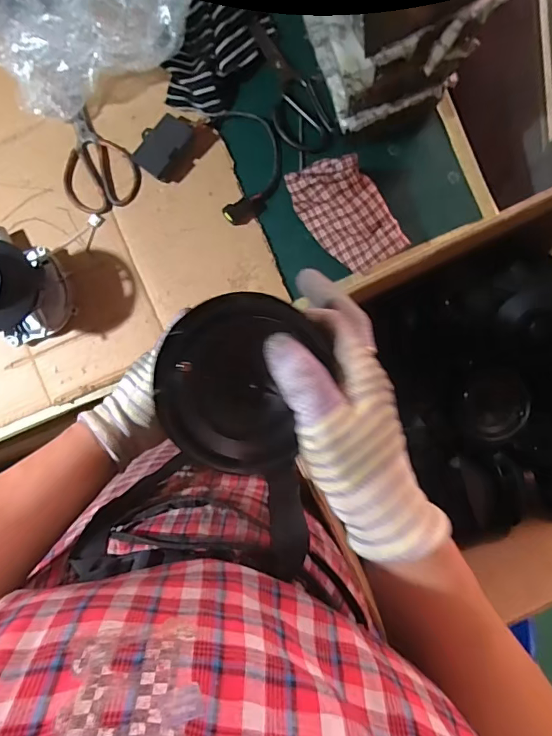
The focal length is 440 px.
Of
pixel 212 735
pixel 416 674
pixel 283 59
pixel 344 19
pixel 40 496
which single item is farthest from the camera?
pixel 283 59

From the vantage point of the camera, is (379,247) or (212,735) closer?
(212,735)

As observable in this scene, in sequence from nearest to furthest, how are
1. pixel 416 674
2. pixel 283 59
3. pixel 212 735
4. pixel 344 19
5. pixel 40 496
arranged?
pixel 212 735 → pixel 416 674 → pixel 40 496 → pixel 344 19 → pixel 283 59

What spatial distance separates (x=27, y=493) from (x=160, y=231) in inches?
16.32

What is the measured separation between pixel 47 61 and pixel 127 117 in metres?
0.109

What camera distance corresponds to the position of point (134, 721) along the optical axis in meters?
0.143

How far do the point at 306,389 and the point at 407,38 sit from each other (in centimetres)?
43.7

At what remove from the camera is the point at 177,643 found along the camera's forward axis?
0.175 meters

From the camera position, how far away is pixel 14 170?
624mm

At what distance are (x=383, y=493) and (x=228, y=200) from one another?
1.680 feet

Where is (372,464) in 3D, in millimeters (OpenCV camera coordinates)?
(51, 51, 234)

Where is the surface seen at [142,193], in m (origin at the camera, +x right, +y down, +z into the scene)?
(-0.189, -0.247, 0.622)

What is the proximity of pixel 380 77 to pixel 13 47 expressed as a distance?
1.467 ft

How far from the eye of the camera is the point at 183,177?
62.1 centimetres

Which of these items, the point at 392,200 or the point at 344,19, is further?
the point at 392,200

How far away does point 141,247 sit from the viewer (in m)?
0.627

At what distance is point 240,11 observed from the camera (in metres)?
0.618

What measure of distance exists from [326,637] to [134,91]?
702 millimetres

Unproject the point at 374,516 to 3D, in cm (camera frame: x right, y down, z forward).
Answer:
(5.4, 8.0, 23.9)

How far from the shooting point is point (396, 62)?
1.562ft

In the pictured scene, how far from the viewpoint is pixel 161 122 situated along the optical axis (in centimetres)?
60.9

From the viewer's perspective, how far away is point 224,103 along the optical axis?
24.60 inches

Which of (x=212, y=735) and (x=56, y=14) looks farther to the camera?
(x=56, y=14)
